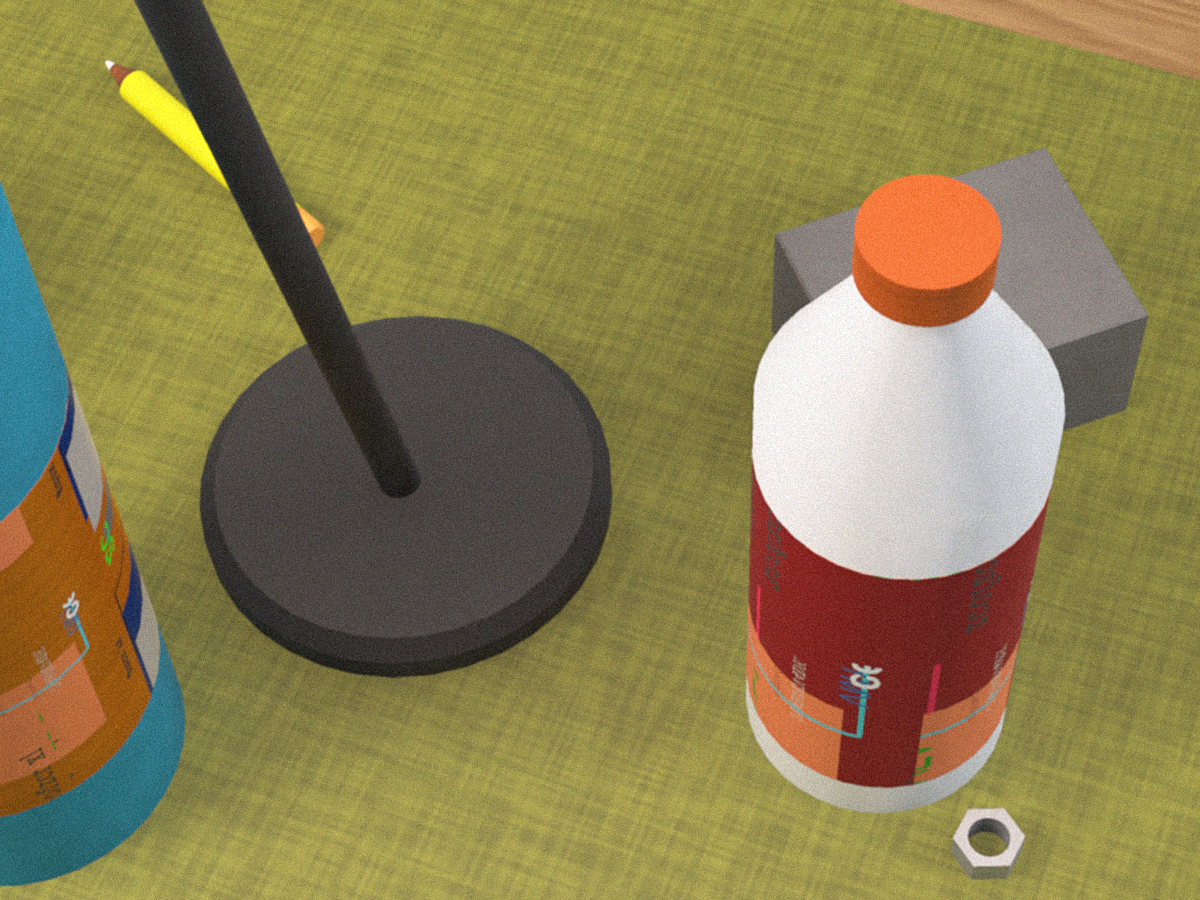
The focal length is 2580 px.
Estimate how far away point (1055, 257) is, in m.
0.719
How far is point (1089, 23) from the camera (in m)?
1.958
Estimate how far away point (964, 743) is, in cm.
65.9
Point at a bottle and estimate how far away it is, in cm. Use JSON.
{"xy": [897, 508], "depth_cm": 56.0}
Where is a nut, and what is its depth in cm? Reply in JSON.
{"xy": [995, 826], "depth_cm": 67.1}
